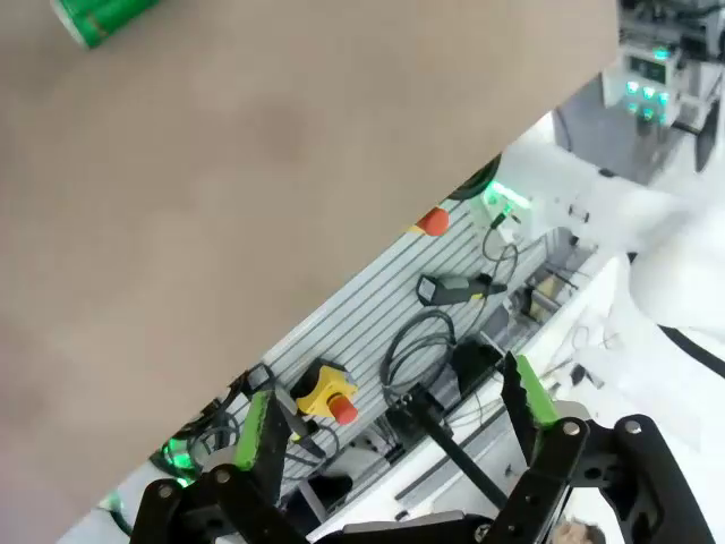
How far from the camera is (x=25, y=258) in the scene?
0.222 metres

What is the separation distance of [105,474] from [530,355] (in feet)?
2.906

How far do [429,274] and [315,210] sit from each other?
0.397m

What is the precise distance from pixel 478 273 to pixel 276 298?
0.511 meters

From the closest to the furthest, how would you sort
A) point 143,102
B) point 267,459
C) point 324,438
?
point 267,459 < point 143,102 < point 324,438

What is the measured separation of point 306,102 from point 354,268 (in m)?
0.172

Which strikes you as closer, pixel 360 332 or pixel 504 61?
pixel 504 61

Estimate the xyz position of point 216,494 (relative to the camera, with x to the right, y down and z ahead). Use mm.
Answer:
(-36, 53, 87)

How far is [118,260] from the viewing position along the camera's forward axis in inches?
10.59

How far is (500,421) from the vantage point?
992 millimetres

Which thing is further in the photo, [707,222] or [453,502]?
[453,502]

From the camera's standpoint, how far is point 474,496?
1.048 meters

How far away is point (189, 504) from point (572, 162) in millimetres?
636

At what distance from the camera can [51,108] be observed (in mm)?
190

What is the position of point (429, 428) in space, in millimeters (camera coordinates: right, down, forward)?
(108, 242, 630)

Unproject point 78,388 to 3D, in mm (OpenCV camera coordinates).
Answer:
(-251, 97, 294)

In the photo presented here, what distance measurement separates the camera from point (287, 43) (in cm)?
25.9

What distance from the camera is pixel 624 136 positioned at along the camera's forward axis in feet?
8.283

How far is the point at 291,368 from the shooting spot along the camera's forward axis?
2.119 ft

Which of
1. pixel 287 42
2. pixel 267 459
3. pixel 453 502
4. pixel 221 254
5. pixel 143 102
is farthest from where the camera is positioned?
pixel 453 502

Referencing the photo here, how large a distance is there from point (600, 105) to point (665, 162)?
1.537m

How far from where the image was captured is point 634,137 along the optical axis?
2.617m

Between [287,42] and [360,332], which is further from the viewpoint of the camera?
[360,332]
